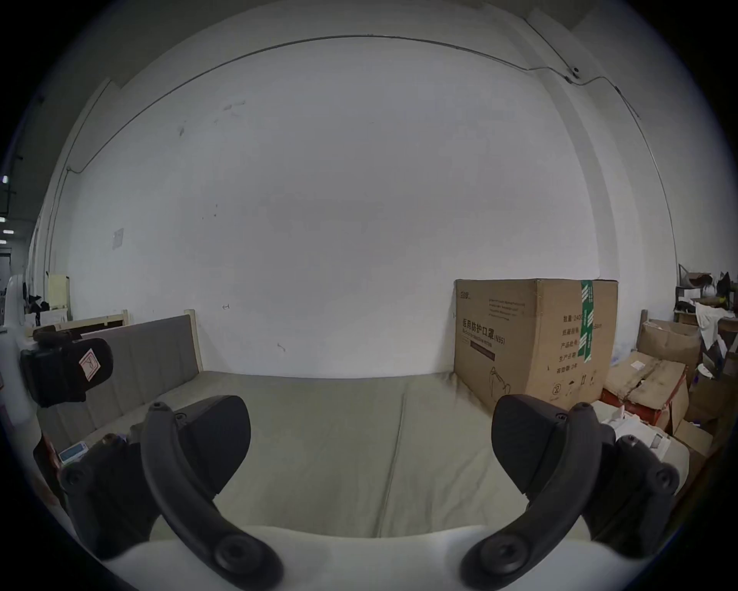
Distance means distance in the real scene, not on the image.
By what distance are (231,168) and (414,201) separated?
1.113 meters

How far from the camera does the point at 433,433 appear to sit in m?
0.597

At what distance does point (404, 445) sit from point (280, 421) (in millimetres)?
443

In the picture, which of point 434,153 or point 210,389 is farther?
point 434,153

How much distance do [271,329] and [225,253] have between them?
0.506m

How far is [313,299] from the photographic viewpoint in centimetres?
107.7

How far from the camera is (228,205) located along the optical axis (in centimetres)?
103.1

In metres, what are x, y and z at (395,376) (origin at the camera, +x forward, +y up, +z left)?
(1.101, -0.424, -0.142)

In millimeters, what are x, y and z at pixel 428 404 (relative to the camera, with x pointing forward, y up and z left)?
(786, -435, -238)

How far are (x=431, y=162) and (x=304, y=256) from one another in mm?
862

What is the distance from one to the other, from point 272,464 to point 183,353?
3.007ft

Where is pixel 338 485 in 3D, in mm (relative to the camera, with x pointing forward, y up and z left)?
(397, -460, 74)

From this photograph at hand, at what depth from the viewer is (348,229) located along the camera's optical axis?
1058 mm

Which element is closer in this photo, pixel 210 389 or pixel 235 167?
pixel 210 389

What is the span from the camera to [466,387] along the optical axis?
89.4 cm

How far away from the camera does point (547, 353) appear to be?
0.491 meters

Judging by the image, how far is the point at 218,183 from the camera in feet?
3.343

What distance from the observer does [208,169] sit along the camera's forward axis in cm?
100.8

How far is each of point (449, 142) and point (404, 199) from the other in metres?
0.491

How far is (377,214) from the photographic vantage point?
1.054 meters
